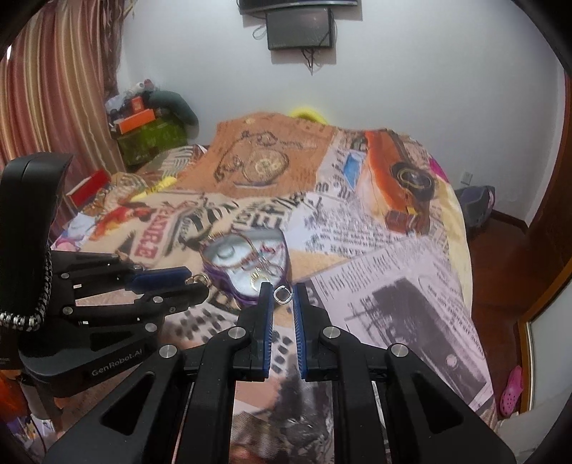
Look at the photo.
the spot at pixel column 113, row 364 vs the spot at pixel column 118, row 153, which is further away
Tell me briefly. I'd go with the spot at pixel column 118, row 153.
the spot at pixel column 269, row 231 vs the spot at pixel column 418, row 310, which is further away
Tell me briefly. I'd go with the spot at pixel column 269, row 231.
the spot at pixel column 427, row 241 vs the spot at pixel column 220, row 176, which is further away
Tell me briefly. I'd go with the spot at pixel column 220, row 176.
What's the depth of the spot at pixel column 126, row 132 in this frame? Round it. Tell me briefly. Estimated at 119 cm.
